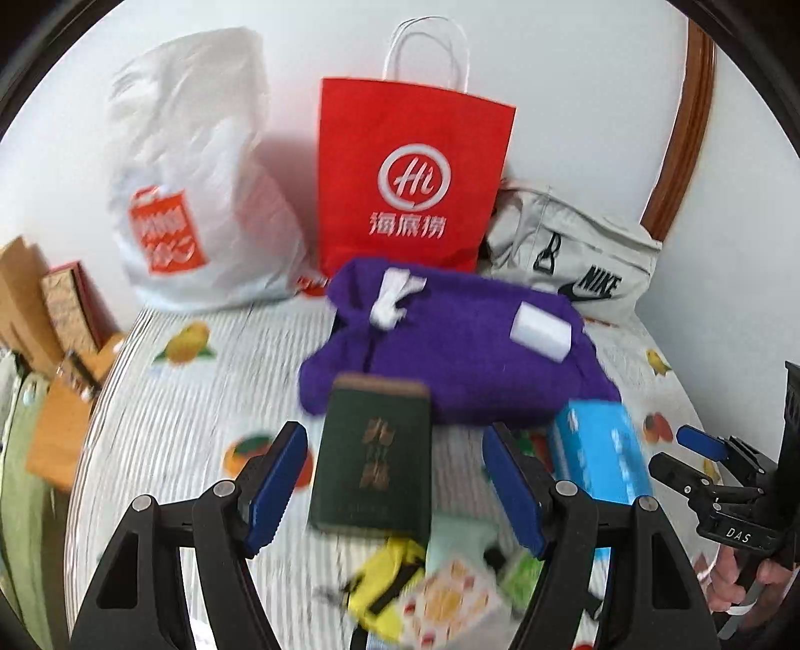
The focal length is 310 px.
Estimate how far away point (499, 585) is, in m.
0.167
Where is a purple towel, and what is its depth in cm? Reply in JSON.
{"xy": [450, 360], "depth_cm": 33.9}
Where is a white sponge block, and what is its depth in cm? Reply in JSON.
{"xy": [543, 333], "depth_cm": 35.9}
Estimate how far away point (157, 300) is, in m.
0.312
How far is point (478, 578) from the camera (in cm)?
14.7
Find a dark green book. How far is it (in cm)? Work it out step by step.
Pixel: (373, 450)
Endpoints: (319, 450), (431, 464)
Span in pixels = sqrt((431 - 319)**2 + (464 - 450)**2) = 113 px
Physical span ~ 7.7 cm
Distance = focal length * physical span / span in pixels = 310 * 7.7 / 113 = 21.1 cm
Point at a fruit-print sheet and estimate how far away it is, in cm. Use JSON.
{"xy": [190, 425], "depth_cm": 24.5}
